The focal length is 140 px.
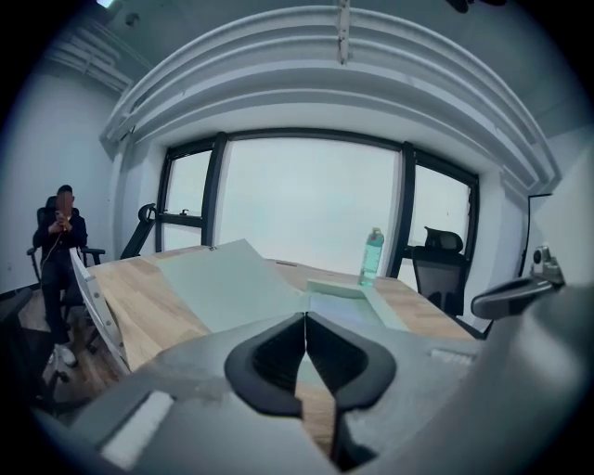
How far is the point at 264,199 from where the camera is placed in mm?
1132

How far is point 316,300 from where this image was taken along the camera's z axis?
1.379 feet

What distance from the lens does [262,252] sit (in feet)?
3.893

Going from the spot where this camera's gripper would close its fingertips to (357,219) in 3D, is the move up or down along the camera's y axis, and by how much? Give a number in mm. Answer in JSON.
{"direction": "up", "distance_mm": 213}

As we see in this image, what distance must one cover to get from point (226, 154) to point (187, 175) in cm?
56.5

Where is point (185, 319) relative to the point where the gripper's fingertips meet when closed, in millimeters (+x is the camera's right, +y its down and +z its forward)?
(-275, 133, 135)

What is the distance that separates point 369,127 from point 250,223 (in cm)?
123.0

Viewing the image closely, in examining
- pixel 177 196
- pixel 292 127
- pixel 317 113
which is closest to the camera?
pixel 317 113

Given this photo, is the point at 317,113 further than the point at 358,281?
Yes

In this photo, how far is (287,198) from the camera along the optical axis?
109.9cm

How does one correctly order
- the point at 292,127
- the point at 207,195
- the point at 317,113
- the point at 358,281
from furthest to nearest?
1. the point at 207,195
2. the point at 292,127
3. the point at 317,113
4. the point at 358,281

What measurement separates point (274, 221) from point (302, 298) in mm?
814

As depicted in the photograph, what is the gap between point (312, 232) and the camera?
3.598 feet

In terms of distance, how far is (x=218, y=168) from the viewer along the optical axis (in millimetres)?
1125

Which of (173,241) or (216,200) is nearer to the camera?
(216,200)

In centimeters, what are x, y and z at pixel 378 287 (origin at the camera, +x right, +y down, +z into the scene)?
(37.5, 22.7, 60.0)

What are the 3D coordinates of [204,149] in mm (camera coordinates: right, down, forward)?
(-977, -928, 1123)

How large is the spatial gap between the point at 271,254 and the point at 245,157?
0.923 m

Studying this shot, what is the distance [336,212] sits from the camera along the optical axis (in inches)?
41.34

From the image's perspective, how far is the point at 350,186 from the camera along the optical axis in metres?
1.011

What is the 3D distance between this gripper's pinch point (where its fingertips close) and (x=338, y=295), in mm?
378

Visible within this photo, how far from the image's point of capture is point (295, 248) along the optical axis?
1.133 metres

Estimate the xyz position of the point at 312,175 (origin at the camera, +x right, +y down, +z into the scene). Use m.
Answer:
(0.099, -0.511, 1.048)

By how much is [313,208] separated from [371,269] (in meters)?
0.658

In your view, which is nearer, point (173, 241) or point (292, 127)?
point (292, 127)

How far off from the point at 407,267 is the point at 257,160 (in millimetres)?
1565

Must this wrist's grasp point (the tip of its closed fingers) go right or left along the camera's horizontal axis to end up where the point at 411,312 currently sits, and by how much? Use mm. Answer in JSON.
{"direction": "right", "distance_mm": 382}
